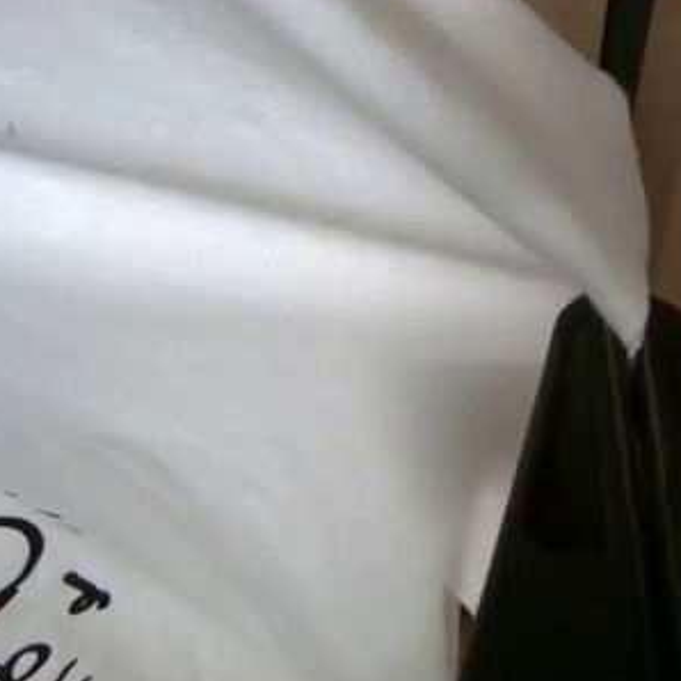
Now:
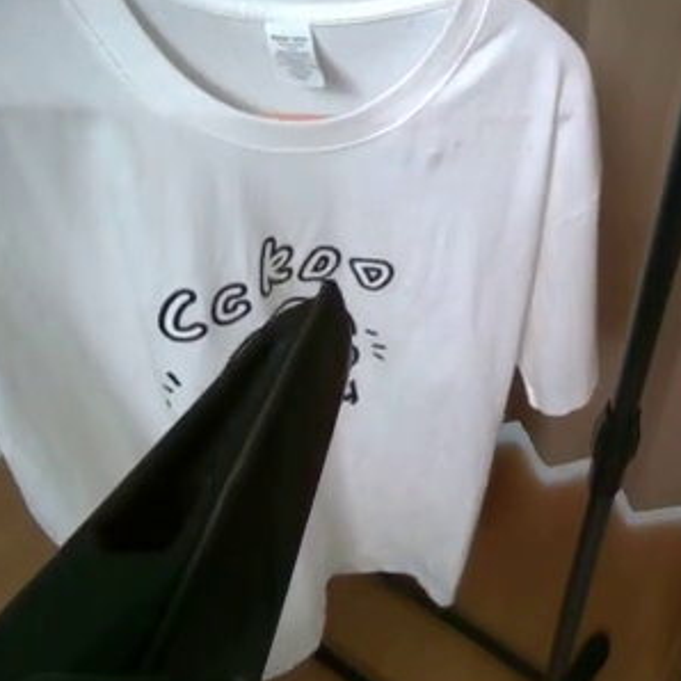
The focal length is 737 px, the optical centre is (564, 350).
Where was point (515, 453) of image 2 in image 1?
hidden
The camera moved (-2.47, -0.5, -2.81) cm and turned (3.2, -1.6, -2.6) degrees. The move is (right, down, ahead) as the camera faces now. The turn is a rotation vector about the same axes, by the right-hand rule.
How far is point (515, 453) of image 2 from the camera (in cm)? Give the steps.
Same point in image 1: hidden, so can't triangulate
Depth by eye ≈ 151.3 cm
